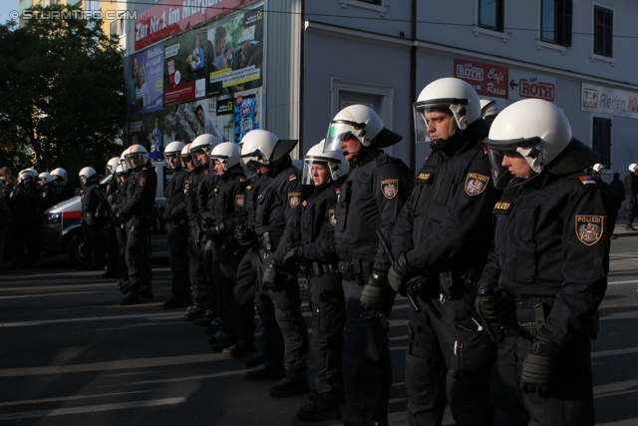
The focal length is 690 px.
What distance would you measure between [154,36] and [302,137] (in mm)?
9063

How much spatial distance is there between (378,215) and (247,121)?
46.1 ft

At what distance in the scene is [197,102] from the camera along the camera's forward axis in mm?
20047

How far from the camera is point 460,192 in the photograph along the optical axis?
338cm

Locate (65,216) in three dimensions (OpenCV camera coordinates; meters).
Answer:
(-4.64, 0.07, 12.56)

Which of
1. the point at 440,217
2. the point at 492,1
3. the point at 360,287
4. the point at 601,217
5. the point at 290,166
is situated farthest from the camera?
the point at 492,1

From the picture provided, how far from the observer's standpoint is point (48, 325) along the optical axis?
24.9ft

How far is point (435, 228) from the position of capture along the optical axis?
343cm

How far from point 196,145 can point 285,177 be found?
260cm

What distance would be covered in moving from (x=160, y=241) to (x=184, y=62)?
10077mm

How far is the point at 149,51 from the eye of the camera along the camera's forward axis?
76.0 ft

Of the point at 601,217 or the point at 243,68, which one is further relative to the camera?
the point at 243,68

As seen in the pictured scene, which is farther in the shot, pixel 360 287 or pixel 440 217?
pixel 360 287

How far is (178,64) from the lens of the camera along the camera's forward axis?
21.2 meters

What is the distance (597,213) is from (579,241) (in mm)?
132

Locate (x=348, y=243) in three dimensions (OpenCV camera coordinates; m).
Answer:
(0.18, 0.19, 4.19)

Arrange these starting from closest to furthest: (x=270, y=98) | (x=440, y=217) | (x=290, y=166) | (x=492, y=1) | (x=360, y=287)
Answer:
(x=440, y=217) → (x=360, y=287) → (x=290, y=166) → (x=270, y=98) → (x=492, y=1)

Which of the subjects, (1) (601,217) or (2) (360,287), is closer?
(1) (601,217)

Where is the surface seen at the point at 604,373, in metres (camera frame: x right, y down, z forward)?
(2.30, 1.29, 5.53)

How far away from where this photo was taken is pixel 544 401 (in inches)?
106

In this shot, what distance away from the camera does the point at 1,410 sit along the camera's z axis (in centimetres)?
471

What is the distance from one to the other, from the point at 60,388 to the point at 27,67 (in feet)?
56.3

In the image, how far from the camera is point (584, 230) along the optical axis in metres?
2.62
